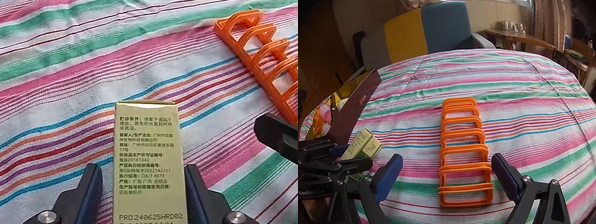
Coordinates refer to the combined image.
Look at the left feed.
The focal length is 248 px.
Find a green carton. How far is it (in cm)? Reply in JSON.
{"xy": [149, 178], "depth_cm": 9.9}
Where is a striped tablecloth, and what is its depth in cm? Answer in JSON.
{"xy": [106, 4], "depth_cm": 19.8}
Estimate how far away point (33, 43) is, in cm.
16.6
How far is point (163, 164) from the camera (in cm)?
10.3
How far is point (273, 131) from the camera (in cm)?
12.7
